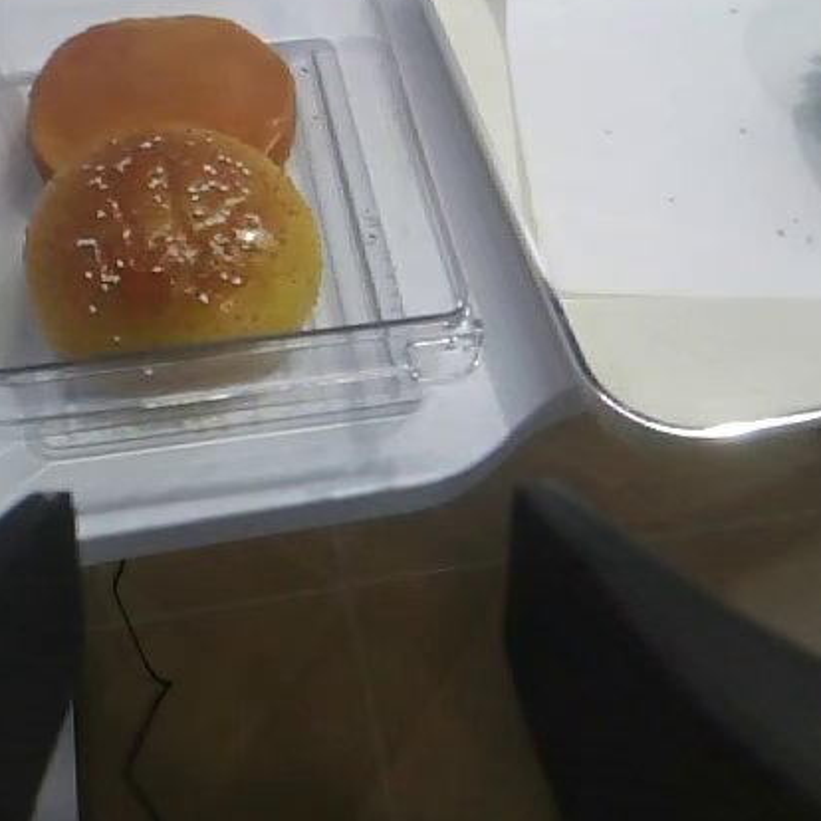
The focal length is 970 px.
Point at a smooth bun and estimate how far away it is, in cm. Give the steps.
Position in the image: (161, 88)
Opposite edges: (30, 100), (293, 85)
Apparent size = √((293 - 30)² + (100 - 85)²) = 263 px
Physical size ≈ 9.4 cm
Depth = focal length × physical size / apparent size = 970 × 9.4 / 263 = 34.7 cm
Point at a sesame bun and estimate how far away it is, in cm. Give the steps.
Position in the image: (169, 238)
Opposite edges: (26, 257), (313, 219)
Apparent size = √((313 - 26)² + (257 - 219)²) = 290 px
Physical size ≈ 8.6 cm
Depth = focal length × physical size / apparent size = 970 × 8.6 / 290 = 28.8 cm
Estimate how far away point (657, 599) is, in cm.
8.9
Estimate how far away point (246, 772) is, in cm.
107.8
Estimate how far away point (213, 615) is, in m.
1.172
